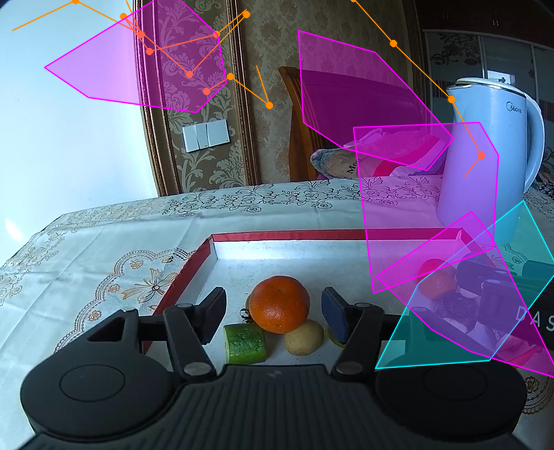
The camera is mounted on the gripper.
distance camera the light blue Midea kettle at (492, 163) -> About 24.6cm
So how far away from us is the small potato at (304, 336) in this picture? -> About 18.0cm
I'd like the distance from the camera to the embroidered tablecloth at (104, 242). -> About 38.9cm
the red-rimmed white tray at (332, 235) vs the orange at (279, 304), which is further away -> The red-rimmed white tray
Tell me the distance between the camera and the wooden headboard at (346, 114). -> About 126.2cm
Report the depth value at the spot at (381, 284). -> About 24.6cm
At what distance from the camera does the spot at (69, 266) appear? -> About 32.8cm
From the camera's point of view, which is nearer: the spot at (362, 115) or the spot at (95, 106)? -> The spot at (95, 106)
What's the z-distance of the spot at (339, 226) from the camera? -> About 36.8cm
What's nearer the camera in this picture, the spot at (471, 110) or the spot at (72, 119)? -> The spot at (471, 110)
